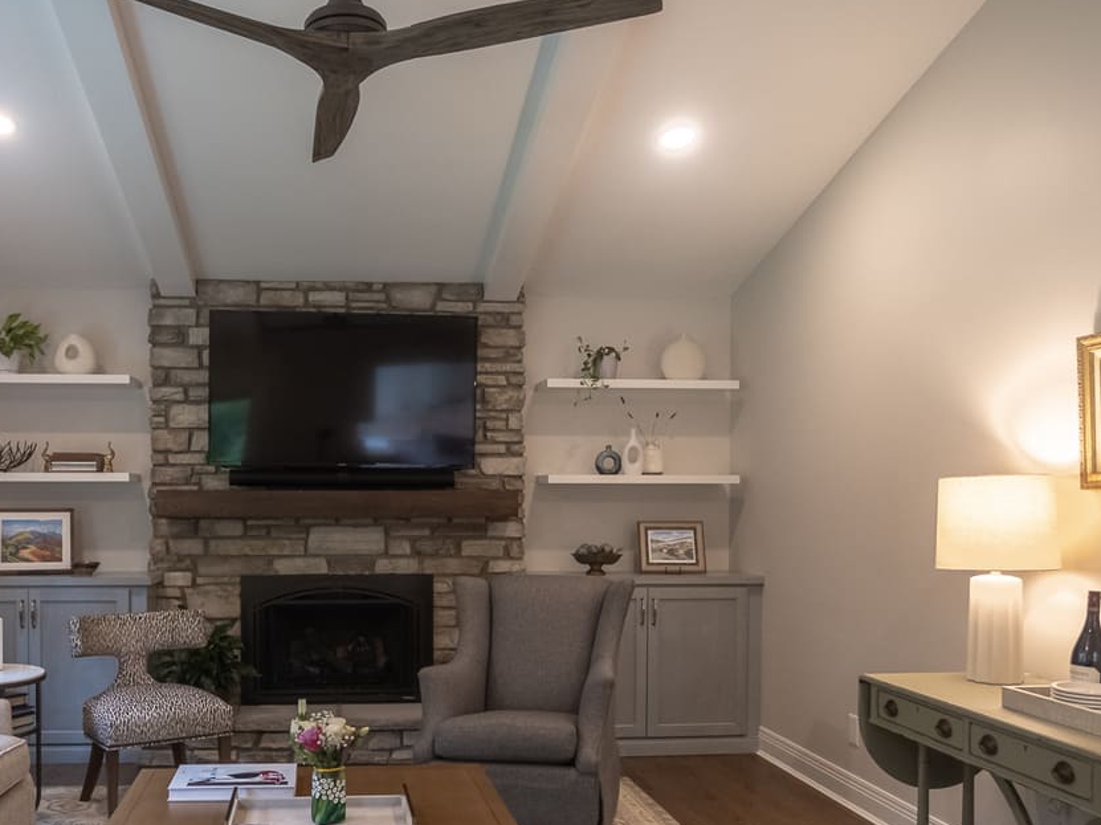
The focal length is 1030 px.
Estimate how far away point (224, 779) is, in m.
2.933
